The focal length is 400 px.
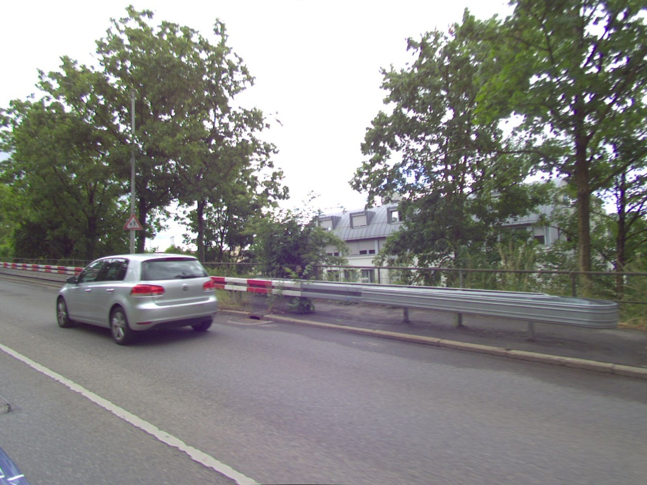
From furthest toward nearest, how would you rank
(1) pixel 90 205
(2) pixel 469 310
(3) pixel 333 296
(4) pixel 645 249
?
1. (1) pixel 90 205
2. (4) pixel 645 249
3. (3) pixel 333 296
4. (2) pixel 469 310

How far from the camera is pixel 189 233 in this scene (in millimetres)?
33001

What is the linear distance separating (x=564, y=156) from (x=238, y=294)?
9.42 m

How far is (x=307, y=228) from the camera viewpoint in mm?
12421

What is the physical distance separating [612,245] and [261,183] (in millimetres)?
21189

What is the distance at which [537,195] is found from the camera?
18.0 metres

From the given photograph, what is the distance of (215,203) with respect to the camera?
17.3 metres

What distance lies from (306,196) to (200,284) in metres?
6.63

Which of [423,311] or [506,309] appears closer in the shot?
[506,309]

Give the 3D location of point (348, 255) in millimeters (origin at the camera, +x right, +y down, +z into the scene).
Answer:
(763, 394, 12583)

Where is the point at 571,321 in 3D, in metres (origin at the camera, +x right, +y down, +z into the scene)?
(3.37, 1.06, 5.69)

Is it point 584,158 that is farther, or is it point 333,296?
point 584,158

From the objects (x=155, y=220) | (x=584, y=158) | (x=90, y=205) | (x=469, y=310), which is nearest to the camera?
(x=469, y=310)

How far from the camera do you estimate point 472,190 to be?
717 inches

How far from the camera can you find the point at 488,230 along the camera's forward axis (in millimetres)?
21231

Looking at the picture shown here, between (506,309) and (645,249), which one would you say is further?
(645,249)

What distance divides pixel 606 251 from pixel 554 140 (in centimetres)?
763

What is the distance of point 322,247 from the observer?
41.5 ft

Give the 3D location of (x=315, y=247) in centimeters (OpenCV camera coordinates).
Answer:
(-25, 14, 1151)

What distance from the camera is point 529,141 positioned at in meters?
11.3

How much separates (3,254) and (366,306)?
3880cm

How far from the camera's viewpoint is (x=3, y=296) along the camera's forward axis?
597 inches

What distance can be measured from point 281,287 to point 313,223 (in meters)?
2.90
